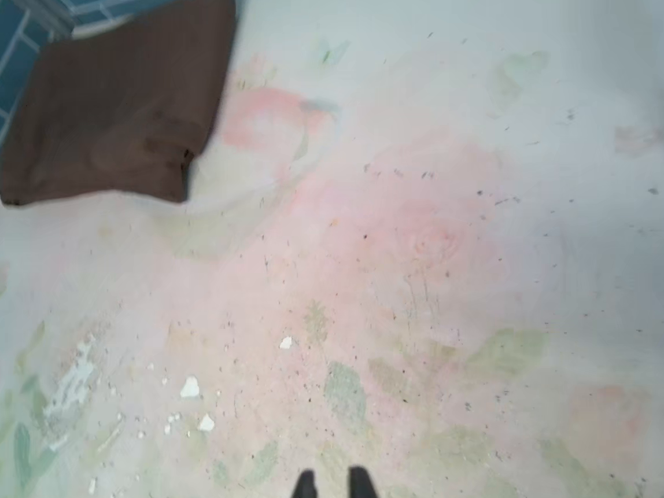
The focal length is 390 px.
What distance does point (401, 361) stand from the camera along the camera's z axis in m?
0.286

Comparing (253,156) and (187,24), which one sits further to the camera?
(187,24)

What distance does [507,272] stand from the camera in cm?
28.0

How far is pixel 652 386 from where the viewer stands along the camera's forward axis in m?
0.229

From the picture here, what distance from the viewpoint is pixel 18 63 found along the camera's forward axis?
2.081 feet

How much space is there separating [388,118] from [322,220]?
108 mm

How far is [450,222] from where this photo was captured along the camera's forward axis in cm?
30.9

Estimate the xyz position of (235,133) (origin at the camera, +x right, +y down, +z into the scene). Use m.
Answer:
(-0.107, -0.120, 0.439)

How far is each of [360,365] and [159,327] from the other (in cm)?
21.2

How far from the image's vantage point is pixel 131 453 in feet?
1.137

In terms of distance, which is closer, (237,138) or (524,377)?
(524,377)

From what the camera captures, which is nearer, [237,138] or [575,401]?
[575,401]

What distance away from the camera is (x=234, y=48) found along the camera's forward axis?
0.495m

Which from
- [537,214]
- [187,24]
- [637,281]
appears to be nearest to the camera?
[637,281]

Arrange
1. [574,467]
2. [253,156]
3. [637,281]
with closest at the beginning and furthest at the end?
[574,467] → [637,281] → [253,156]

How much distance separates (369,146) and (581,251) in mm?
187

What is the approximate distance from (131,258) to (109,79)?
269 mm

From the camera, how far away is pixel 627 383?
233 mm

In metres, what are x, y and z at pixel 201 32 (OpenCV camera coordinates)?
(-0.161, -0.249, 0.488)

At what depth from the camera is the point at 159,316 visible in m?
0.390

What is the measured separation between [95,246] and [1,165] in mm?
252

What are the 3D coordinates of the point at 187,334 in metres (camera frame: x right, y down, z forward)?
(-0.137, 0.077, 0.369)

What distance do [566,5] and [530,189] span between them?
0.164 meters
